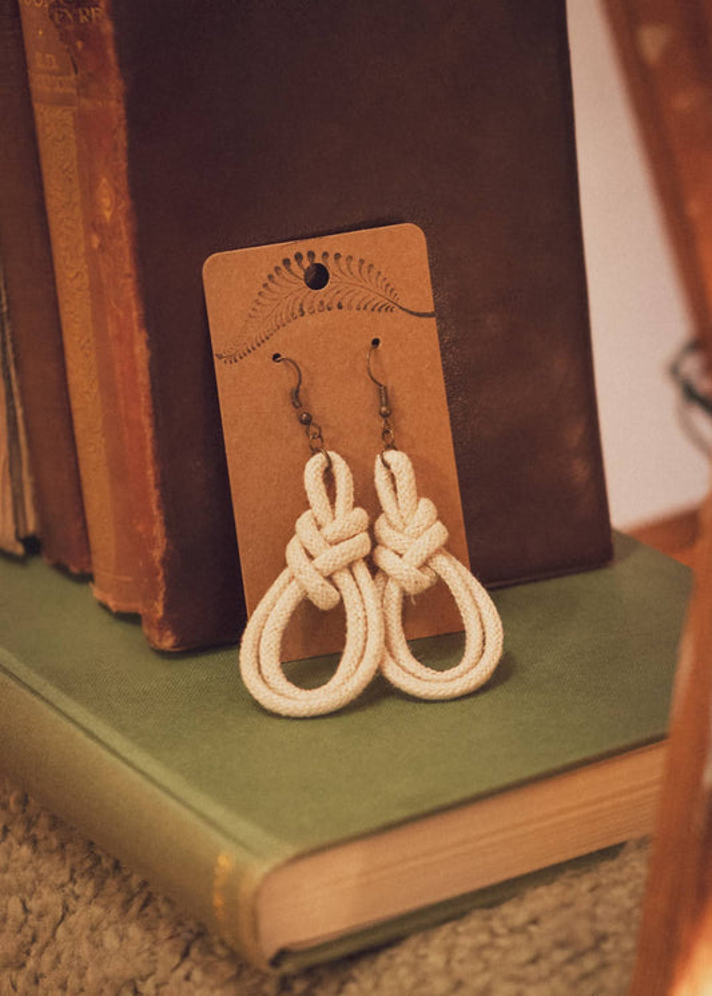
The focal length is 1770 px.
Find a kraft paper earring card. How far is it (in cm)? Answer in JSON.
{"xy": [335, 393], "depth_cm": 40.7}
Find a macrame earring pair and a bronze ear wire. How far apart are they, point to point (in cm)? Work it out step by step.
Macrame earring pair: pixel (364, 596), depth ≈ 38.6 cm
Bronze ear wire: pixel (382, 405), depth ≈ 41.0 cm
Offset in the image plane ≈ 4.3 cm
Depth offset = 41.0 - 38.6 = 2.4 cm
Straight-line distance = √(offset in the image plane² + depth offset²) = √(4.3² + 2.4²) = 4.9 cm
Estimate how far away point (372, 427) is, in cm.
41.0
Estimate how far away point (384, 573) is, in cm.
39.7
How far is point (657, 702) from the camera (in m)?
0.386
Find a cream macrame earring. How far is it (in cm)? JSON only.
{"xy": [323, 584], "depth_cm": 38.5}
